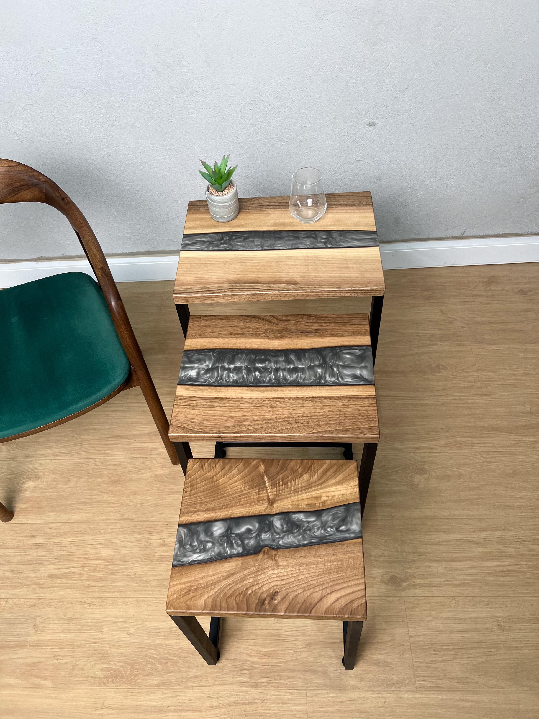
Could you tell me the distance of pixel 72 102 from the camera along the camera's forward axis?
1506 mm

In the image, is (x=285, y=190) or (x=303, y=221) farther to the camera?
(x=285, y=190)

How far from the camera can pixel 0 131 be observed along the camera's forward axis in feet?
5.15

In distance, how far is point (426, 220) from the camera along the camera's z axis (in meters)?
1.84

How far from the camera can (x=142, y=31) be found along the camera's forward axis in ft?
4.43

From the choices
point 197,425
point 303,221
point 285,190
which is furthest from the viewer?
point 285,190

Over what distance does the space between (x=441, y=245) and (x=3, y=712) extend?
1901 mm

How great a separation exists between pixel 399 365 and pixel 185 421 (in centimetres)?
84

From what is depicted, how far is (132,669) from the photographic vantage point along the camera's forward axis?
1.25m

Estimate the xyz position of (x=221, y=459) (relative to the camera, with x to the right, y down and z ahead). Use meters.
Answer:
(-0.11, 0.22, 1.14)

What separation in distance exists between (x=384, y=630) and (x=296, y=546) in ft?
1.41

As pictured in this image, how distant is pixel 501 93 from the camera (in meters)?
1.49

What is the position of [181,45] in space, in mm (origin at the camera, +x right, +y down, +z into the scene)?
(-235, -833, 1375)

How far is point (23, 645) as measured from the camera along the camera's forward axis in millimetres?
1303

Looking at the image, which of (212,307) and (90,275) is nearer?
(90,275)

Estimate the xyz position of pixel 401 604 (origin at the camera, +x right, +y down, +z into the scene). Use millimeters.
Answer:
(327, 606, 1283)

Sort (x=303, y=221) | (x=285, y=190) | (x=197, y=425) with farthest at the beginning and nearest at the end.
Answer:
1. (x=285, y=190)
2. (x=303, y=221)
3. (x=197, y=425)

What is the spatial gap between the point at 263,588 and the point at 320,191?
0.95 metres

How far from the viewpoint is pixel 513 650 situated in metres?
1.21

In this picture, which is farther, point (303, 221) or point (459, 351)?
point (459, 351)

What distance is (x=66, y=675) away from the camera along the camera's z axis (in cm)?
125

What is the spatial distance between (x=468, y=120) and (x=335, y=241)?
0.63 m

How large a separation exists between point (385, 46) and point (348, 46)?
0.32ft
